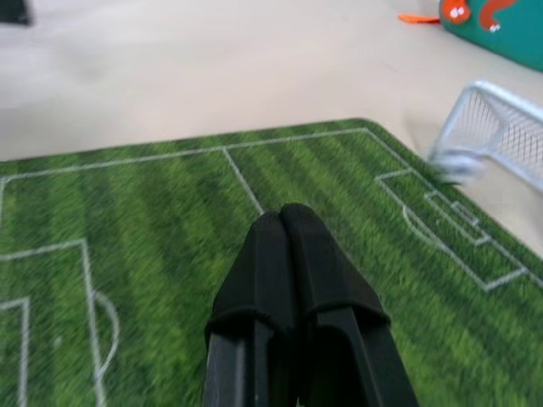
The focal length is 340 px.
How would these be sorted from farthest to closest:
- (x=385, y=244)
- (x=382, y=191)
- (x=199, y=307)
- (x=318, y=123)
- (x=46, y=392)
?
(x=318, y=123) > (x=382, y=191) > (x=385, y=244) > (x=199, y=307) > (x=46, y=392)

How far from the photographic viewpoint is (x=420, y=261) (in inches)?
5.92

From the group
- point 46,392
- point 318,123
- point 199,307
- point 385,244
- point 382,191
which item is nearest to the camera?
point 46,392

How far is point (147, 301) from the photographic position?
116mm

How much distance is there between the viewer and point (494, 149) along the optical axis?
0.229 metres

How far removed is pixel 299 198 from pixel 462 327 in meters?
0.088

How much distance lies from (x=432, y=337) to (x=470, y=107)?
0.142 m

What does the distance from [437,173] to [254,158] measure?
0.367 ft

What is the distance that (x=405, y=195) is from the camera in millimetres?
184

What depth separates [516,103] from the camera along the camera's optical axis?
0.164 m

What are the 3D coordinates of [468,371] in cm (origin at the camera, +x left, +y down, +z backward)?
(-7.1, 5.9, -11.7)

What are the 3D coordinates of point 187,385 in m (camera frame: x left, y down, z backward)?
(0.023, 0.055, -0.100)

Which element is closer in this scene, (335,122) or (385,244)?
(385,244)

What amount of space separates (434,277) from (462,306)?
0.049ft

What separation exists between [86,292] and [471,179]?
21.5 cm

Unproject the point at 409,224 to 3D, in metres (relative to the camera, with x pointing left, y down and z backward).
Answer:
(-0.071, 0.011, -0.167)

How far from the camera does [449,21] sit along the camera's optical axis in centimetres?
49.5

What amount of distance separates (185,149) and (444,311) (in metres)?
0.144

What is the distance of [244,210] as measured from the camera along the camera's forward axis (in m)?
0.155

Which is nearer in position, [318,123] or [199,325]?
[199,325]

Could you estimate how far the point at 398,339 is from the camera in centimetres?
12.2

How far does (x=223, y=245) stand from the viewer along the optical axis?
139 mm

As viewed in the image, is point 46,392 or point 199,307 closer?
point 46,392
